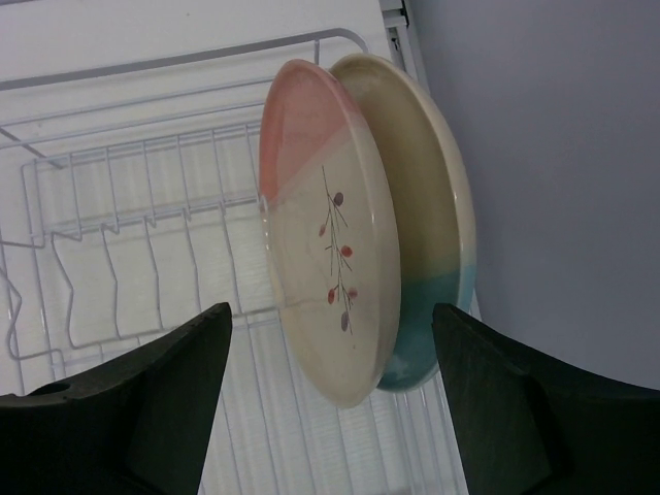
Find the depth of the dish rack seen at column 125, row 206. In this image, the depth of the dish rack seen at column 125, row 206 is roughly 14.2 inches.
how far is the dish rack seen at column 125, row 206 from the surface at column 266, row 38 in real life The surface at column 266, row 38 and the dish rack seen at column 125, row 206 are 8.0 inches apart.
More than 18 inches between the camera and the surface at column 638, row 300? True or false? false
Depth reading at the surface at column 537, row 434? Seen from the camera, the surface at column 537, row 434 lies at a depth of 2.8 inches.
Answer this for the image: the surface at column 157, row 350 closer to the camera than the surface at column 266, row 38? True or false? true
camera to the surface at column 69, row 474 distance pls Measured from the camera, the surface at column 69, row 474 is 2.4 inches away.
